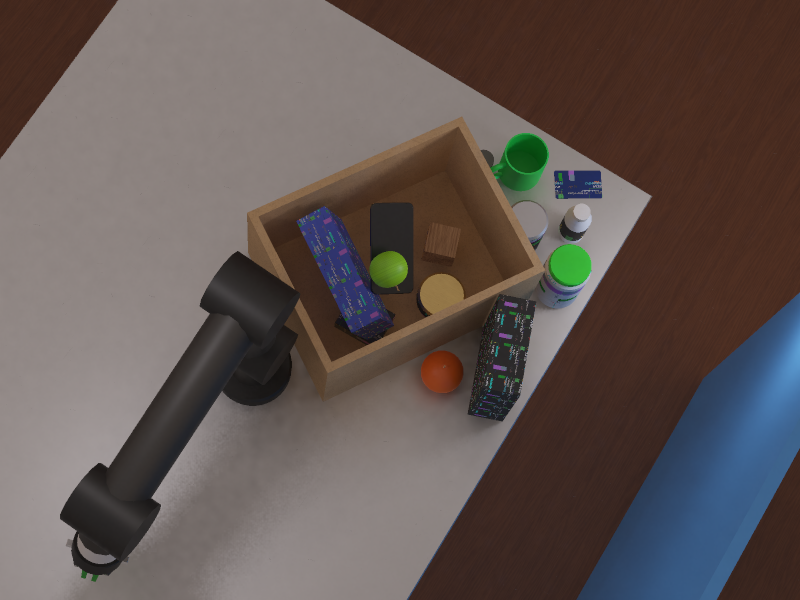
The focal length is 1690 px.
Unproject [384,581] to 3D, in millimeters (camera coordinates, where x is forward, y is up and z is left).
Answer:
(2841, -474, 26)

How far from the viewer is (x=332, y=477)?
2881mm

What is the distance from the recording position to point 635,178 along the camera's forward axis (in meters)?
3.891

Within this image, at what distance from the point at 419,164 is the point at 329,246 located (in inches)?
9.87

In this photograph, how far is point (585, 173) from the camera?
10.062 ft

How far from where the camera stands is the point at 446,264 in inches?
117.63

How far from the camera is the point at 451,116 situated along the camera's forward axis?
3.077 meters

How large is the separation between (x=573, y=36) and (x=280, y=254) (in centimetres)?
129.4

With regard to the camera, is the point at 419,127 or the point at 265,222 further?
the point at 419,127

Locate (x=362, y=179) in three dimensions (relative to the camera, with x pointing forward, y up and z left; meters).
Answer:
(2.853, 0.204, 0.063)

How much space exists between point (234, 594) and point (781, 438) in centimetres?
96.5

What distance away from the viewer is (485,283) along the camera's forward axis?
9.820 ft

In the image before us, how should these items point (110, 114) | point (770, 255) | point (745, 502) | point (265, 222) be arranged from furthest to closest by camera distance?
point (770, 255) → point (110, 114) → point (265, 222) → point (745, 502)

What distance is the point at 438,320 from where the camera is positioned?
2.742m

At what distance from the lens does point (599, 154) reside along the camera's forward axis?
3900 millimetres

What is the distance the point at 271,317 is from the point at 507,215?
544mm

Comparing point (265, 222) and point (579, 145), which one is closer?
point (265, 222)
